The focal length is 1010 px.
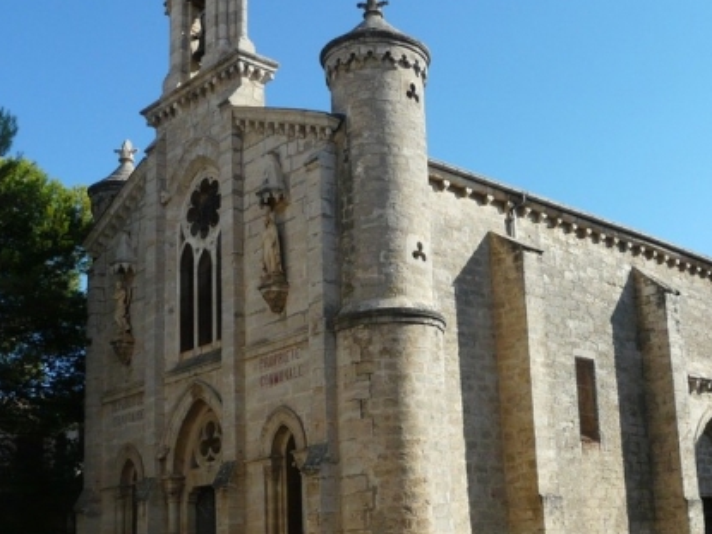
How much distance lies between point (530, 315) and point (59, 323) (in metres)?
14.2

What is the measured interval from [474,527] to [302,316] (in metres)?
5.80

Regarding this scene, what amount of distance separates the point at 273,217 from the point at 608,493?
413 inches

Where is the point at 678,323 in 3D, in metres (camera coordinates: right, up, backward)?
(8.88, -1.54, -27.17)

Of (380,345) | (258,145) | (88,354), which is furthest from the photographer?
(88,354)

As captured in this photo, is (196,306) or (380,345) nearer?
(380,345)

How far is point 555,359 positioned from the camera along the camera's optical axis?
24.2 meters

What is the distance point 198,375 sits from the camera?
24119mm

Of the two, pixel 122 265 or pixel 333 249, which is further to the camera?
pixel 122 265

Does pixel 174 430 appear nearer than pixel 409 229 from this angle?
No

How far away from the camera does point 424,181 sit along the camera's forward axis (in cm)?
2144

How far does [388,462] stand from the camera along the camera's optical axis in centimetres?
1888

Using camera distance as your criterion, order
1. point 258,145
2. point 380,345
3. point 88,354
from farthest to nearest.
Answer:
point 88,354
point 258,145
point 380,345

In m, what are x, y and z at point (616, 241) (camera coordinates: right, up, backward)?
(7.21, 0.73, -27.57)

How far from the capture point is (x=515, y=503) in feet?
71.6

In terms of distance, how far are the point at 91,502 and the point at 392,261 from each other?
38.3 feet

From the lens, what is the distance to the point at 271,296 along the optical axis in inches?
864

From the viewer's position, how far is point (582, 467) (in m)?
23.7

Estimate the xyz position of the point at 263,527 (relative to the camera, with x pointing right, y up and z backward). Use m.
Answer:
(-1.93, -5.44, -21.13)

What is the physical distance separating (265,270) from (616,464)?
10.2 meters

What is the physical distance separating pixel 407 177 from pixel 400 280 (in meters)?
2.29

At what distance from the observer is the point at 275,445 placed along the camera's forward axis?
2144 centimetres

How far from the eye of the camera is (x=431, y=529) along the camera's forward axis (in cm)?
1865
